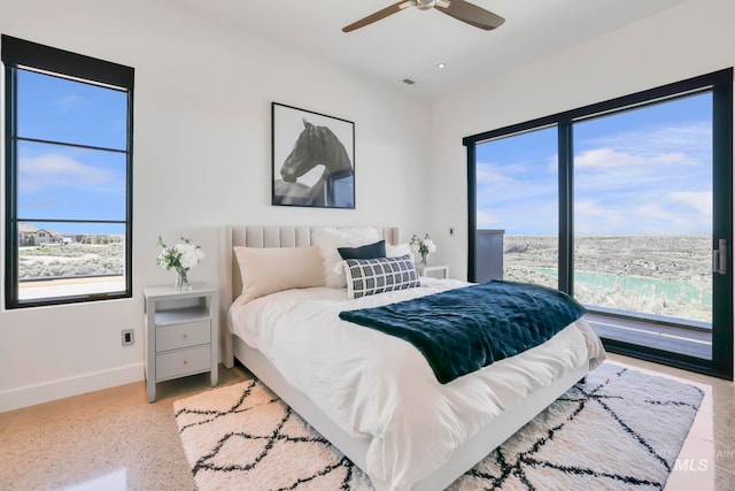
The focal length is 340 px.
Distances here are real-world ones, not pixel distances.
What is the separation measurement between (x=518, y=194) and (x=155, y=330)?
3.70 m

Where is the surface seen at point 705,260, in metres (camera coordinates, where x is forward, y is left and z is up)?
(2.70, -2.69, -0.12)

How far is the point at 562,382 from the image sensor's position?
2098mm

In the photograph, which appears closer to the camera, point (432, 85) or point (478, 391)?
point (478, 391)

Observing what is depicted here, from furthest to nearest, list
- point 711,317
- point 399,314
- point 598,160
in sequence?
1. point 598,160
2. point 711,317
3. point 399,314

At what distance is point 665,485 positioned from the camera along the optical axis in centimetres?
146

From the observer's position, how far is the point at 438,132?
14.9 feet

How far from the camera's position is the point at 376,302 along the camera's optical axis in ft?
7.27

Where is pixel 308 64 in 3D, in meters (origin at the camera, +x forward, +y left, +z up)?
(3.39, 0.59, 1.80)

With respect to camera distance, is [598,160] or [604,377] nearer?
[604,377]

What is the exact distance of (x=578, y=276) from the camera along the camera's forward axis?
341 cm

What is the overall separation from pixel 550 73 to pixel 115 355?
15.0ft

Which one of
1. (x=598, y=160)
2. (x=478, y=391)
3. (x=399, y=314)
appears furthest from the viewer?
(x=598, y=160)

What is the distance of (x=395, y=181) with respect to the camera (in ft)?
13.8

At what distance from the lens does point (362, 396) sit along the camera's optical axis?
1356 millimetres

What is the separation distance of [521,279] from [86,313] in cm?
403

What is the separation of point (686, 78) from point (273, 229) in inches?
140

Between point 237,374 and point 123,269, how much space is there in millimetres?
1166

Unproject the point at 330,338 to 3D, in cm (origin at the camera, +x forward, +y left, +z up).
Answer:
(165, 18, -45)

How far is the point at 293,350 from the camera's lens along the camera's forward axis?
1824mm

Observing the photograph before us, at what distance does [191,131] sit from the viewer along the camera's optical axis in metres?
2.73

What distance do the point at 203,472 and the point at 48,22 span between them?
2905 mm

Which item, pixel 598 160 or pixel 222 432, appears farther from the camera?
pixel 598 160
